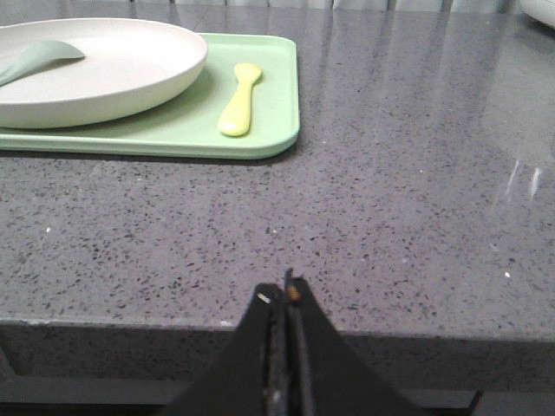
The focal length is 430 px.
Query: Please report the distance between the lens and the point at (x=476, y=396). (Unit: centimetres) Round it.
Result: 19 centimetres
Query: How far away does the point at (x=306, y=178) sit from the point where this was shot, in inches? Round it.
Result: 10 inches
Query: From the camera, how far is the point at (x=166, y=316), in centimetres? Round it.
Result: 17 centimetres
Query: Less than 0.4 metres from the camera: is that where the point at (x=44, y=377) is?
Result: Yes
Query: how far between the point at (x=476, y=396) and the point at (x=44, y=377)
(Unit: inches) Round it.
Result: 7 inches
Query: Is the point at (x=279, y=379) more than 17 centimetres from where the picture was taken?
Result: No
